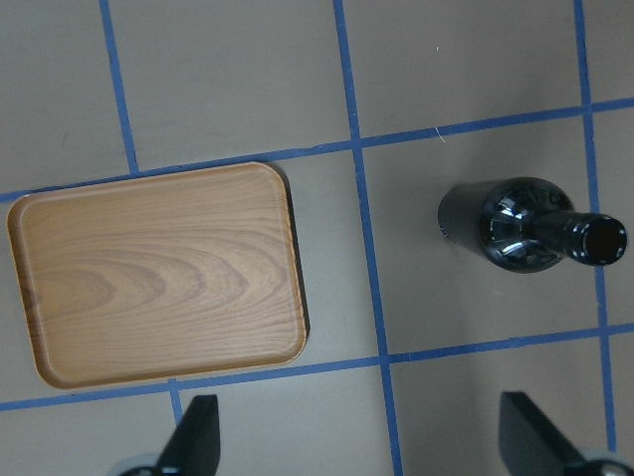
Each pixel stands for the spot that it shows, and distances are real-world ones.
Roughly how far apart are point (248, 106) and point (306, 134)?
0.069 meters

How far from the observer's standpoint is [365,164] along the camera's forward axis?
0.495 metres

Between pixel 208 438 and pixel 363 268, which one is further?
pixel 363 268

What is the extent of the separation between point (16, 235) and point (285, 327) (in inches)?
12.38

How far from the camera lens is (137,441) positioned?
1.763 ft

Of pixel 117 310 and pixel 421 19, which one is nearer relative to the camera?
pixel 421 19

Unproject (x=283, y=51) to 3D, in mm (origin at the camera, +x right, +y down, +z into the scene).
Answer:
(-36, -196, 486)

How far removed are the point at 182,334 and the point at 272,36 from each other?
1.109 ft

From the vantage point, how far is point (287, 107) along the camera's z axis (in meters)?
0.492

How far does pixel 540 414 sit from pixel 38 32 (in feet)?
1.902

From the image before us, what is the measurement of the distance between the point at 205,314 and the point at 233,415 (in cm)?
12.3

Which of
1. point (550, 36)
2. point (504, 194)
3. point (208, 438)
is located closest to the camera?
point (208, 438)

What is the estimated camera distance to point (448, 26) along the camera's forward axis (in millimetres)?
477

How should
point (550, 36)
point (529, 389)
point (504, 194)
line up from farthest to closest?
point (529, 389), point (550, 36), point (504, 194)

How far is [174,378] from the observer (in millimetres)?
527

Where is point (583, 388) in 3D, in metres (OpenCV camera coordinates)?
(0.298, 0.169, 0.512)

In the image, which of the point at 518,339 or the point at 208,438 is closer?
the point at 208,438

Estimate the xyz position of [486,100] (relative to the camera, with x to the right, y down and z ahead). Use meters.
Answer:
(0.177, -0.145, 0.484)

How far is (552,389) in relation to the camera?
51.3cm

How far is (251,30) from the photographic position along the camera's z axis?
0.485 metres

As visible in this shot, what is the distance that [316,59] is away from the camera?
0.486m

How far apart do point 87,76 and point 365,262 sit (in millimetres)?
361

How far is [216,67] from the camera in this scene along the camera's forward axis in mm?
491
